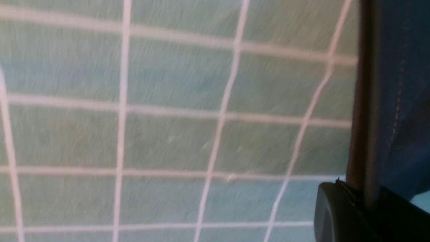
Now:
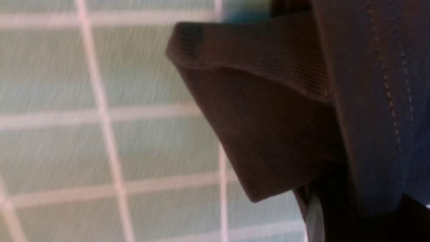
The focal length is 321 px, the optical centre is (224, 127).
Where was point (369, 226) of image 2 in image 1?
on the gripper
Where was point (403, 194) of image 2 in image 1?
on the gripper
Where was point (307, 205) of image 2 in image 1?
on the gripper
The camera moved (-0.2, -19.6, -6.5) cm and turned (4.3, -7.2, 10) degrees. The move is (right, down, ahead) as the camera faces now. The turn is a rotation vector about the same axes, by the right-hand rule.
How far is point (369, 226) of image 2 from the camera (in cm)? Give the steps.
Match in image 1: it moves with the camera, so can't triangulate
Depth ≈ 9.5 cm
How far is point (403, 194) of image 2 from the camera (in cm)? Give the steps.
Match in image 1: it moves with the camera, so can't triangulate
Depth ≈ 9.9 cm
